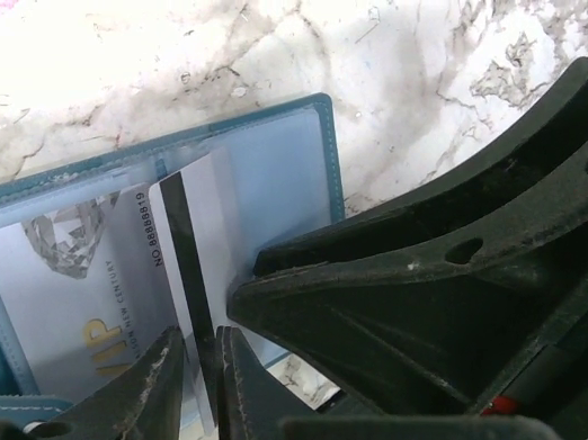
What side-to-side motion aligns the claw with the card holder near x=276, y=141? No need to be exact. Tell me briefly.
Approximately 27mm to the right.

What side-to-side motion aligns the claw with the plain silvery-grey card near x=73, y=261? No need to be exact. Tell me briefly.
Approximately 40mm to the left.

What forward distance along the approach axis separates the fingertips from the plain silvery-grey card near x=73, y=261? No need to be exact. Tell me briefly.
Approximately 18mm.

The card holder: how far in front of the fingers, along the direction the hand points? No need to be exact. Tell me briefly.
79mm in the pointing direction.

